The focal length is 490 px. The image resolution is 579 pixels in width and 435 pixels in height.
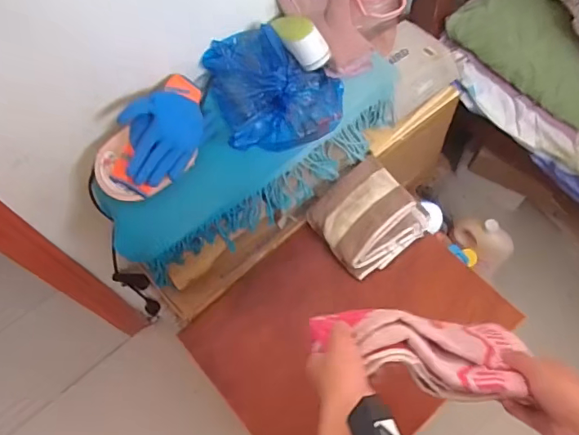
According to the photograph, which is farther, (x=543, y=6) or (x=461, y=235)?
(x=461, y=235)

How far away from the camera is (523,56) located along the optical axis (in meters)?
0.973

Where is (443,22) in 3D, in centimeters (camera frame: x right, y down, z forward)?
(33.1, -42.0, 105.7)

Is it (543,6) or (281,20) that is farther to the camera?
(543,6)

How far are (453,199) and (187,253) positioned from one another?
0.928 meters

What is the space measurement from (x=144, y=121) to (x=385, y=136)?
19.62 inches

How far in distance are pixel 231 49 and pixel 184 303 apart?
0.446 meters

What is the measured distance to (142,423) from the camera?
1.423 meters

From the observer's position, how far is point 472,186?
1.439 m

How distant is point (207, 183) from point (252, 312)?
0.261 m

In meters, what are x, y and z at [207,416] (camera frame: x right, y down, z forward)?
(-0.245, 0.596, 1.469)

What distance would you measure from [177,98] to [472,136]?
0.939 m

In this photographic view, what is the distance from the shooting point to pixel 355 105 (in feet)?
2.986

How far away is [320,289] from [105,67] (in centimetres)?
54.4

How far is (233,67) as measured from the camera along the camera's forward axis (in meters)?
0.821

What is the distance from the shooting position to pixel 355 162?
0.948m

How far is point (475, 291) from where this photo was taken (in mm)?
886

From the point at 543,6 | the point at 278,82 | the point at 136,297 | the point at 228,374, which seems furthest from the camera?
the point at 136,297

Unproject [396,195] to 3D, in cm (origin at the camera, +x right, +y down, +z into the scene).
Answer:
(20.5, -4.2, 94.0)

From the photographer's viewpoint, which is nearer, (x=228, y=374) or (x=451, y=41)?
(x=228, y=374)

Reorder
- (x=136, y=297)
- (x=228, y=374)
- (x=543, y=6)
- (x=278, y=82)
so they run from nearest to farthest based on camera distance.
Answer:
(x=278, y=82), (x=228, y=374), (x=543, y=6), (x=136, y=297)

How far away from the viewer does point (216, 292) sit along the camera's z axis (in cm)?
89.7

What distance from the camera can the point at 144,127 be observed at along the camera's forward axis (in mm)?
716
